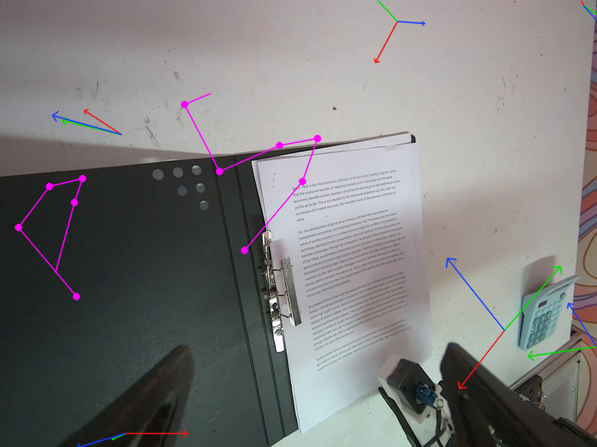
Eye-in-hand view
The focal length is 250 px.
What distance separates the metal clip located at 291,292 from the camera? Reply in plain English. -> Close to 257 mm.
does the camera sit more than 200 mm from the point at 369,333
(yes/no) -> Yes
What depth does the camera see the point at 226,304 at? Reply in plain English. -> Maybe 256 mm.
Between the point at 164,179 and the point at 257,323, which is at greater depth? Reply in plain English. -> The farther one is the point at 257,323.
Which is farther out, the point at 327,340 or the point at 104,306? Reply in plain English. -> The point at 327,340 is deeper.
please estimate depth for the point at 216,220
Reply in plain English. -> The point at 216,220 sits about 242 mm away.
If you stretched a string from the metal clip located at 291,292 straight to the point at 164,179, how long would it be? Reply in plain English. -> 153 mm or so.
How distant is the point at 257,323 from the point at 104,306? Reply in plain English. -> Somewhere around 133 mm.
